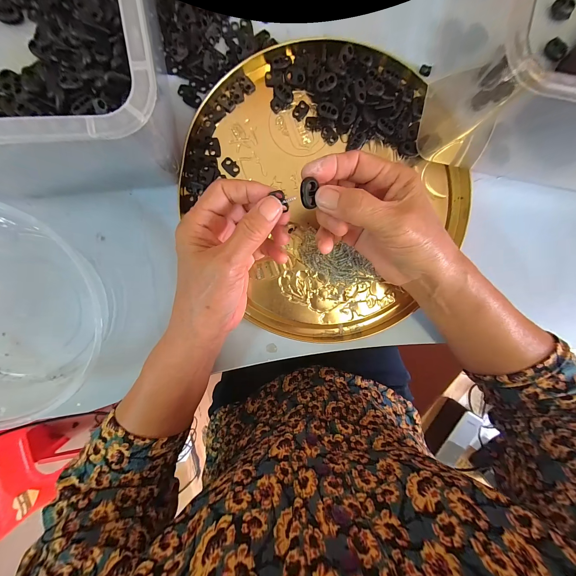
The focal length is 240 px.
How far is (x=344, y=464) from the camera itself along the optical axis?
0.744 ft

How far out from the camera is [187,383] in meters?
0.21

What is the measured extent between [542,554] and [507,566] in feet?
0.10

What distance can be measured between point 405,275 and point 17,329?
37.6cm

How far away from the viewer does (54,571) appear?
0.549 feet

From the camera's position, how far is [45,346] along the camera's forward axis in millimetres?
246

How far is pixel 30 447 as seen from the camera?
567 millimetres

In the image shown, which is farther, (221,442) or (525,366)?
(221,442)

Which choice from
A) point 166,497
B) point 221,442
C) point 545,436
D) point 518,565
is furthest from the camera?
point 221,442

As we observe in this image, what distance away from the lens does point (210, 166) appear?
0.25 meters

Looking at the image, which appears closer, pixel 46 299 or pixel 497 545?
pixel 497 545

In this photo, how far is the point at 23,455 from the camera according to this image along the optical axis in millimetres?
553

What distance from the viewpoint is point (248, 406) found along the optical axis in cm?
35.8

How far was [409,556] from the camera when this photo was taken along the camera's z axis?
0.15m

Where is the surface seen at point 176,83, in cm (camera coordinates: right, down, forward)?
(-11.2, -20.4, 24.2)

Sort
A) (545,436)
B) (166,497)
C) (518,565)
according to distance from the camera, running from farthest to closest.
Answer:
(166,497) → (545,436) → (518,565)

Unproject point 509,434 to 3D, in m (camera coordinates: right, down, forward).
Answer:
(0.224, 0.149, 0.246)

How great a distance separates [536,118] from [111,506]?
67.8 centimetres

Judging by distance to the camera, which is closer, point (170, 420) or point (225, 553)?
point (225, 553)

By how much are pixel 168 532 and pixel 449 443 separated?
1.874 ft

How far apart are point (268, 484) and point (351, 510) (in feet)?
0.22

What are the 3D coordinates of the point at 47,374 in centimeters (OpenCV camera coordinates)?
(-24.4, 8.7, 24.6)

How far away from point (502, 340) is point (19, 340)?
1.525 ft
